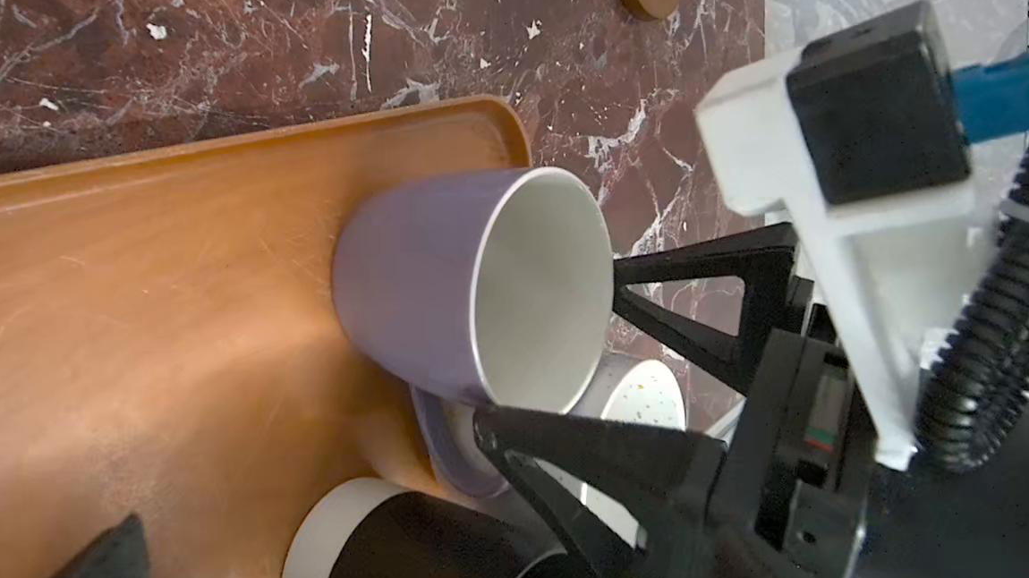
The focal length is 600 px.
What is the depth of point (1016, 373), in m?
0.13
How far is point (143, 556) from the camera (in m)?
0.10
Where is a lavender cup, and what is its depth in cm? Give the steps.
Location: (407, 277)
Opposite edges: (393, 373), (609, 233)
Size in the image = √((609 − 393)² + (373 − 233)²) = 257 px
Actual size ≈ 9.9 cm
Distance = focal length × actual size / size in the image = 600 × 9.9 / 257 = 23.1 cm
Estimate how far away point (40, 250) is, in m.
0.18
